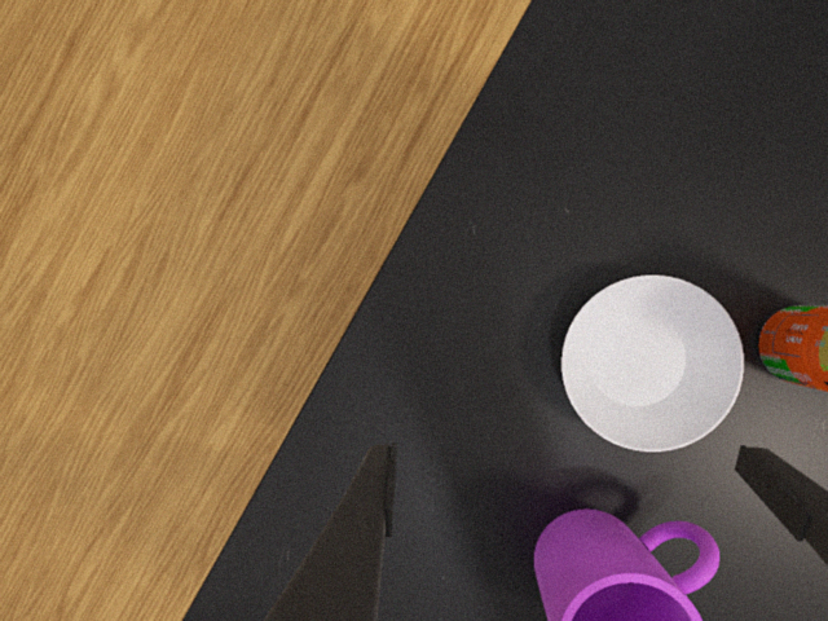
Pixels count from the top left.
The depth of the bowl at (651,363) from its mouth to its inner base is 2.7 centimeters.
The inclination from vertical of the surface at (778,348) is 0 deg.
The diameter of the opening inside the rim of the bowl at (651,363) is 11.0 centimeters.
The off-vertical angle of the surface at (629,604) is 2 deg.
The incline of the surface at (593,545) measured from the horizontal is 89 deg.
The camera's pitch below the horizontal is 86 deg.
